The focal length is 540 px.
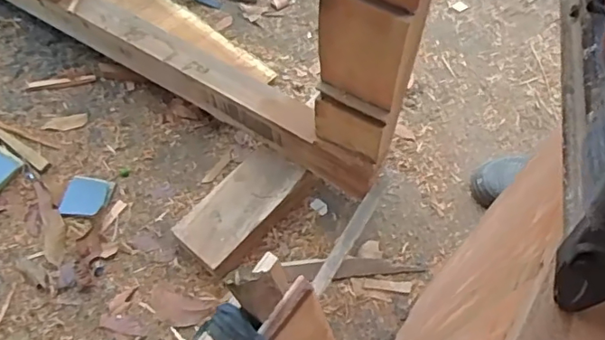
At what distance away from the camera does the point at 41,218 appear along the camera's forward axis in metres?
1.011

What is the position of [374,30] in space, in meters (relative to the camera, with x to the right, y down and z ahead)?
(0.081, -0.157, 0.601)

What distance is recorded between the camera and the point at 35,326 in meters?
0.923

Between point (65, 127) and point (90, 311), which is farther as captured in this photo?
point (65, 127)

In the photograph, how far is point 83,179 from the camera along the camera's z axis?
3.446ft

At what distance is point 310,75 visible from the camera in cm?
119.6

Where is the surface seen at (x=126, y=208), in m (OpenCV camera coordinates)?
(-0.340, 0.074, 1.035)

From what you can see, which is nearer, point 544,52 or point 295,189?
point 295,189

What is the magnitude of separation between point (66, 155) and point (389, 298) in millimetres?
699

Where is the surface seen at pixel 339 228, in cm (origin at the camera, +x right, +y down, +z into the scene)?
(6.9, 10.8, 99.2)

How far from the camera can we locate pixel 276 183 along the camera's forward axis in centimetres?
97.5

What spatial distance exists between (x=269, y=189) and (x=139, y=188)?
276 millimetres

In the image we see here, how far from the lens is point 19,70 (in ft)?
3.886

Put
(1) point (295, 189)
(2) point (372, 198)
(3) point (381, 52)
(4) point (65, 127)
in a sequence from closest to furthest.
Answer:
(3) point (381, 52), (2) point (372, 198), (1) point (295, 189), (4) point (65, 127)

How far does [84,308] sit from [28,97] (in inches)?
19.58

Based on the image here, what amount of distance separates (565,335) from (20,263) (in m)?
0.991

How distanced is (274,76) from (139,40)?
29.4 centimetres

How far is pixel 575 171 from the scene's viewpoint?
0.744 ft

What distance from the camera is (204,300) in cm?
91.8

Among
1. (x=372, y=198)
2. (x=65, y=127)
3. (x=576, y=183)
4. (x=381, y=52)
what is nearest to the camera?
(x=576, y=183)

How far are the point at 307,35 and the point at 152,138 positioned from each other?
44.6 cm

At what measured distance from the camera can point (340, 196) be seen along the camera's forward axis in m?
1.018
